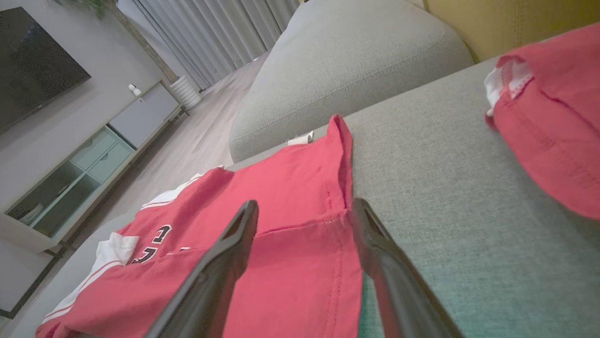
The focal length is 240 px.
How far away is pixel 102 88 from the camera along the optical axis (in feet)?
8.161

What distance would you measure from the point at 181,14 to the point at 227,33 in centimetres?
65.3

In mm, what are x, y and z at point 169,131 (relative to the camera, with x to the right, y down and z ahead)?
(-1612, -466, 2957)

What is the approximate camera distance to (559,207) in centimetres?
11.2

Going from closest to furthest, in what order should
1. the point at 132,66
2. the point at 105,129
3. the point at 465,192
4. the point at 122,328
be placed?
the point at 465,192 → the point at 122,328 → the point at 105,129 → the point at 132,66

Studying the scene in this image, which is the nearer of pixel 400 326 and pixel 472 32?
pixel 400 326

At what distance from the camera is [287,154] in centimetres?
28.3

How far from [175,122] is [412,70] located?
338.4 cm

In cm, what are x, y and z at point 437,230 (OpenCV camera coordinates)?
(8.0, 3.6, 13.4)

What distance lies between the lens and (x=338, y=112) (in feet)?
1.581

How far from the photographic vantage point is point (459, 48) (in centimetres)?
42.4

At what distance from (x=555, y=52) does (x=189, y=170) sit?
1741 mm

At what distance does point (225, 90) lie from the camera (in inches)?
117.67

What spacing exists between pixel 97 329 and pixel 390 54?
0.557 m

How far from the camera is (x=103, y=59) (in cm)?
259.7

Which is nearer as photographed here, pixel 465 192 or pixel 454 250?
pixel 454 250

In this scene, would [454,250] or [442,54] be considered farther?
[442,54]

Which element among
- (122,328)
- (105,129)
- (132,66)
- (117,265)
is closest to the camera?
(122,328)

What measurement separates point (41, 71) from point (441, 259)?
303.8cm

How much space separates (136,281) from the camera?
21.8cm

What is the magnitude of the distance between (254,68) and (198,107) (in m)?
0.881

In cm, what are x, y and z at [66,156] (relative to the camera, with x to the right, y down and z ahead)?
(-174.5, -10.0, 171.9)

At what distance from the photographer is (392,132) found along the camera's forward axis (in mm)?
225
